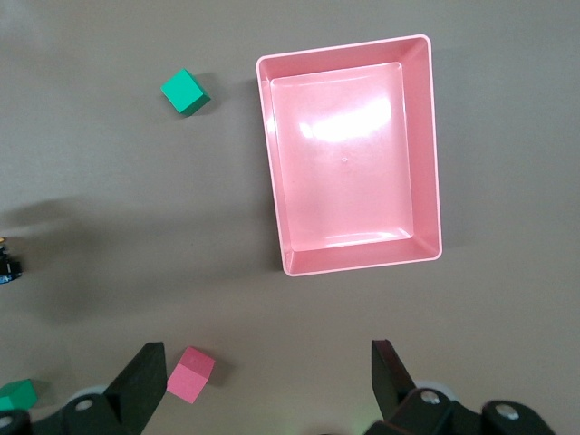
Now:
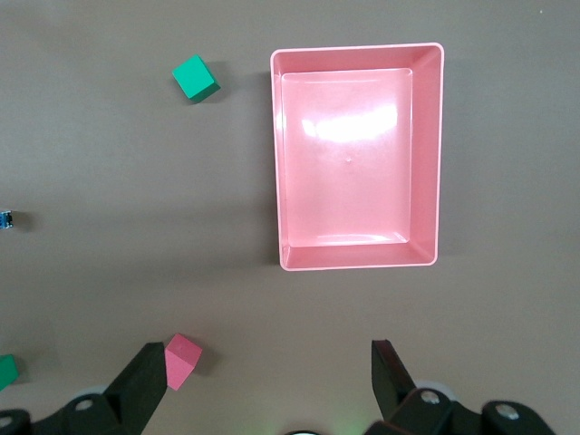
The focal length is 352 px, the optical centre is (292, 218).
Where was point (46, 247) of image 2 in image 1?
[54, 271]
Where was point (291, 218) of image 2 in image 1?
[292, 223]
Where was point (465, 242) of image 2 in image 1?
[470, 232]
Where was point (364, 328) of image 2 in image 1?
[374, 328]
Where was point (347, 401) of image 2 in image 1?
[364, 401]
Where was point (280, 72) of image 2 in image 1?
[268, 78]
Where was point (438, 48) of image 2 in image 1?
[424, 39]
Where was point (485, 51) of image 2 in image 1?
[474, 37]
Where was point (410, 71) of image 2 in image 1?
[399, 64]
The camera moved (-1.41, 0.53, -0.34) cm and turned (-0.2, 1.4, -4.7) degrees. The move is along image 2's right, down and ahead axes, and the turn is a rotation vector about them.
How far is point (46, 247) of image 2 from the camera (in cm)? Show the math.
In image 1: (54, 271)
Lens distortion: small
With the camera's turn undone = (54, 271) rotated by (0.2, -1.4, 4.7) degrees = (38, 250)
Disparity in x = 38 − 46 = -8 px, too small to triangulate
Estimated depth ≈ 64.0 cm
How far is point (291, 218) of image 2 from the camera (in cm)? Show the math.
In image 1: (292, 223)
Lens distortion: small
With the camera's turn undone = (292, 223) rotated by (0.2, -1.4, 4.7) degrees = (283, 221)
Disparity in x = 283 − 291 = -8 px, too small to triangulate
Estimated depth ≈ 62.3 cm
